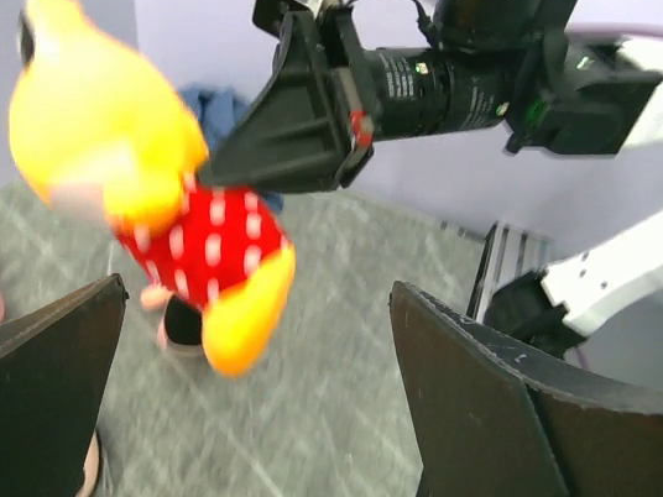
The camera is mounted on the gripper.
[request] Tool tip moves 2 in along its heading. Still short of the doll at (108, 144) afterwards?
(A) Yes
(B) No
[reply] (A) Yes
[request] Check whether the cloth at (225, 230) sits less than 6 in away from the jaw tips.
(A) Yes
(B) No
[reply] (A) Yes
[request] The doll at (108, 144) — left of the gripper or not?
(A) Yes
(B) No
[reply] (A) Yes
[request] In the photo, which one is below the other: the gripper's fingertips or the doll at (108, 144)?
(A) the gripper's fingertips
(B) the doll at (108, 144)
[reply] (A) the gripper's fingertips
